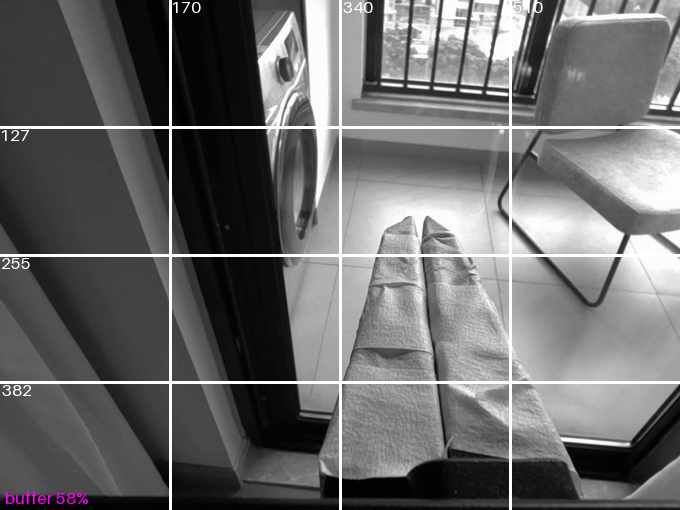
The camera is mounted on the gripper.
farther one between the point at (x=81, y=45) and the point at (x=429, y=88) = the point at (x=429, y=88)
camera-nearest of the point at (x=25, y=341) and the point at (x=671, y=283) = the point at (x=25, y=341)
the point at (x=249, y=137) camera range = 66 cm
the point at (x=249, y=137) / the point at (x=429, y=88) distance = 164 cm
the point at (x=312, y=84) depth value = 153 cm
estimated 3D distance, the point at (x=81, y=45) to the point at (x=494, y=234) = 159 cm
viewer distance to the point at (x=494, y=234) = 179 cm
